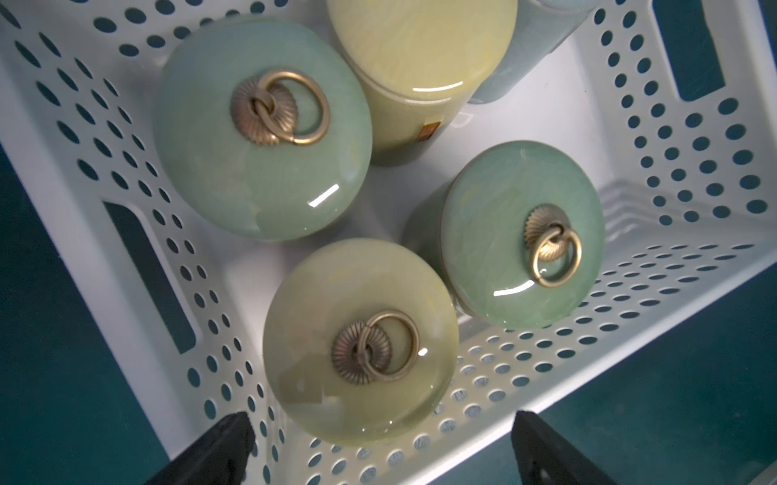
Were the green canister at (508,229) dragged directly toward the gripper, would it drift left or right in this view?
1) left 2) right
1
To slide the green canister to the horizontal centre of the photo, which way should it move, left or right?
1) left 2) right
1
